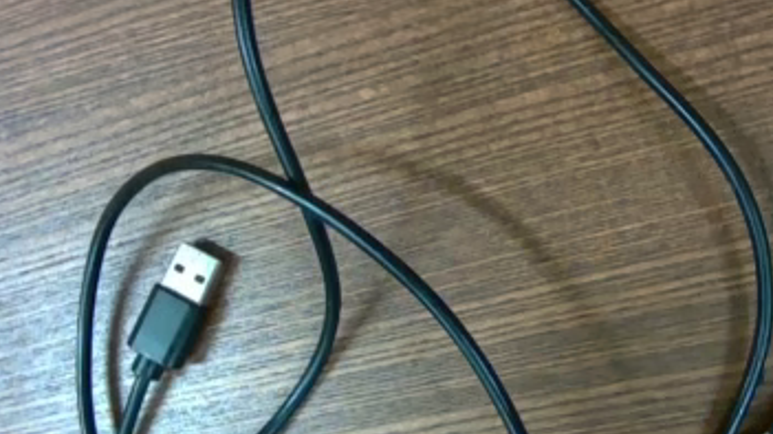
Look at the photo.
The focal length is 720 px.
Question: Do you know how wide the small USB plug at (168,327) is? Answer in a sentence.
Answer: It's about 15mm across.

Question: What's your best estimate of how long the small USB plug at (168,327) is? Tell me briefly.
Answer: Probably 32mm.

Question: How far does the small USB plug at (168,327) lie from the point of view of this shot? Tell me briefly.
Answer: Roughly 178mm.

